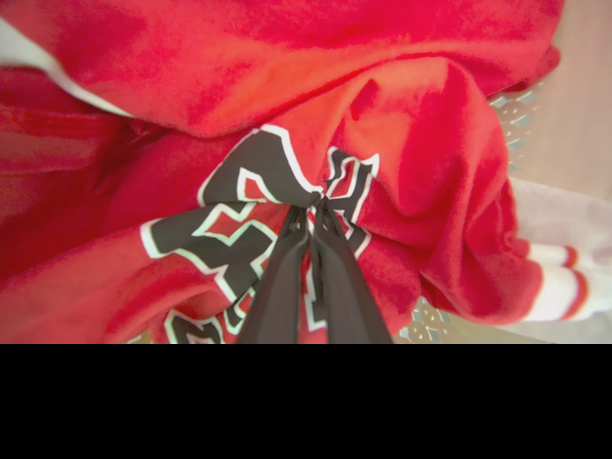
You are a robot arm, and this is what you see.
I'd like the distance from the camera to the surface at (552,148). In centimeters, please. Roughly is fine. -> 10 cm
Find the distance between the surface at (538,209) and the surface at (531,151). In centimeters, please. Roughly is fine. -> 3 cm
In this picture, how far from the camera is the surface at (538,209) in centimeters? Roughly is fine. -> 11 cm
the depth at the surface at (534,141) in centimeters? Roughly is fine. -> 11 cm
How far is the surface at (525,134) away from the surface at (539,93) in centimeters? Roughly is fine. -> 2 cm
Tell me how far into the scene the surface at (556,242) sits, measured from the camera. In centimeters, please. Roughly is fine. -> 10 cm
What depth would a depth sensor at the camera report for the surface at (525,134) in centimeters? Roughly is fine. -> 12 cm
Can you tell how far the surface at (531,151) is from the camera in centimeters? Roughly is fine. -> 11 cm
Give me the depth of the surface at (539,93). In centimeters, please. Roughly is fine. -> 11 cm
